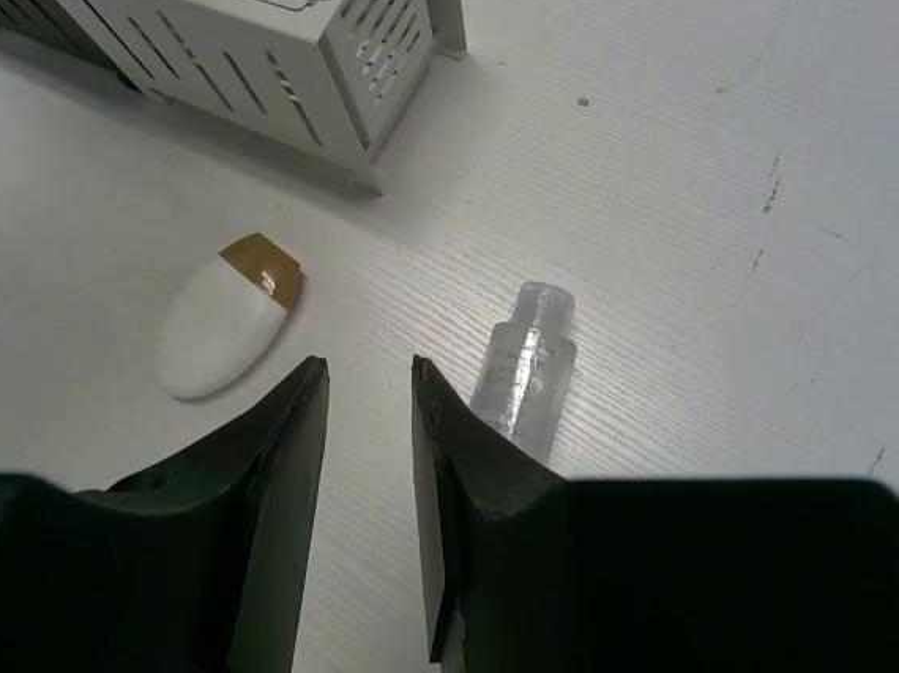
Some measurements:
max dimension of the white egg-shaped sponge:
10.0 cm
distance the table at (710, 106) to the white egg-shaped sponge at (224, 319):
29.0 cm
